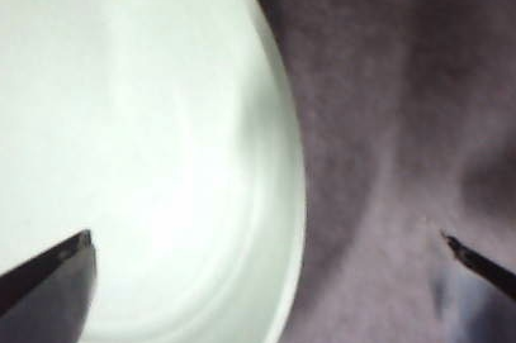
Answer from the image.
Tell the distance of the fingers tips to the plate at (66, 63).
approximately 9.6 centimeters

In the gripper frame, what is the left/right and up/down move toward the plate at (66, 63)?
6.4 centimeters left; 2.7 centimeters up

